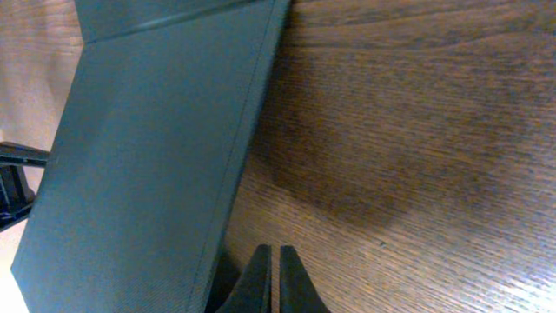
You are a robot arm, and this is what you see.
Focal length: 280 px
> Point (x=238, y=50): less than 18 cm from camera?
yes
> What's the distance to point (x=274, y=53) from the camera position? Answer in centimetres.
9.8 cm
> Report the point-to-point distance between point (x=306, y=125) and point (x=238, y=50). Answer in centimetres.
3.9 cm
